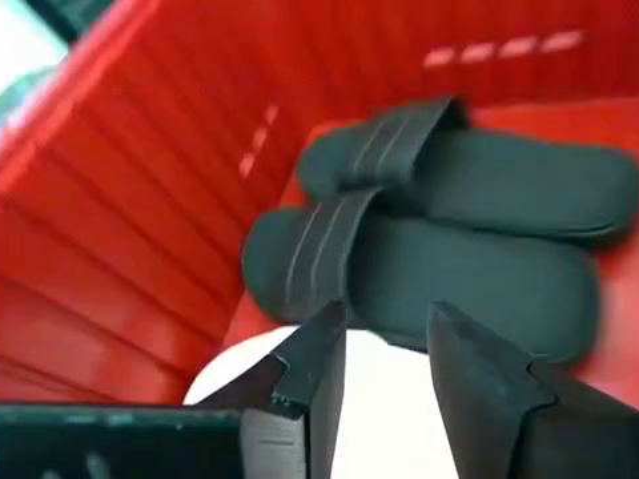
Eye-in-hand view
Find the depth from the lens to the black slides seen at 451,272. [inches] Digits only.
10.7

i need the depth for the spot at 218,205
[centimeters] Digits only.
34.3

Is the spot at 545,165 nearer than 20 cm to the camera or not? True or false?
false

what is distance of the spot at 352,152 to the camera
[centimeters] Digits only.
34.0

